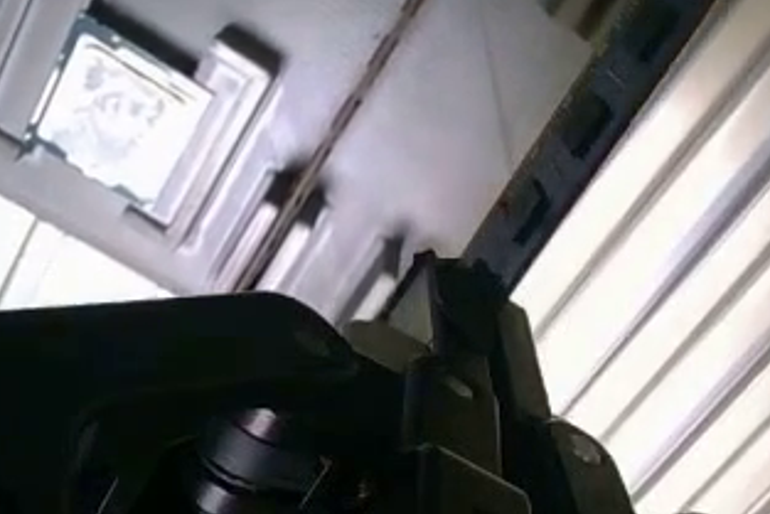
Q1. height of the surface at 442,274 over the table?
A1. It's 0.12 m up.

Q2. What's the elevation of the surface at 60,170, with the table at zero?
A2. It's 0.00 m up.

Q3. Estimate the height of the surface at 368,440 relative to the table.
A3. Its height is 0.17 m.

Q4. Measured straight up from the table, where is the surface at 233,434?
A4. Its height is 0.17 m.

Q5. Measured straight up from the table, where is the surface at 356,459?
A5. Its height is 0.17 m.

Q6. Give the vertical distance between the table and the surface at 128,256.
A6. Its height is 0.00 m.

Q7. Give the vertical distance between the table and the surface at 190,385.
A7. Its height is 0.18 m.

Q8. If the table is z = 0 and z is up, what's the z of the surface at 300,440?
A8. It's 0.17 m up.

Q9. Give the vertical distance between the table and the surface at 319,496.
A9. Its height is 0.17 m.

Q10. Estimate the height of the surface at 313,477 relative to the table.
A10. Its height is 0.17 m.

